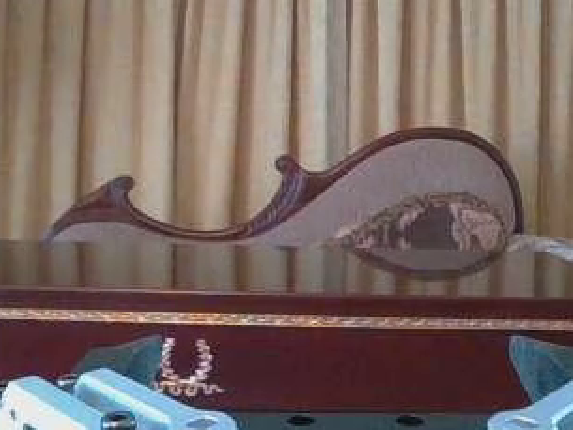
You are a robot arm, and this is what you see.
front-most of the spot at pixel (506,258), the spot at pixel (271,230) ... the spot at pixel (506,258)
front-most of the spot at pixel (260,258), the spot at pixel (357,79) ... the spot at pixel (260,258)
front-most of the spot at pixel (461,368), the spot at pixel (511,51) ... the spot at pixel (461,368)
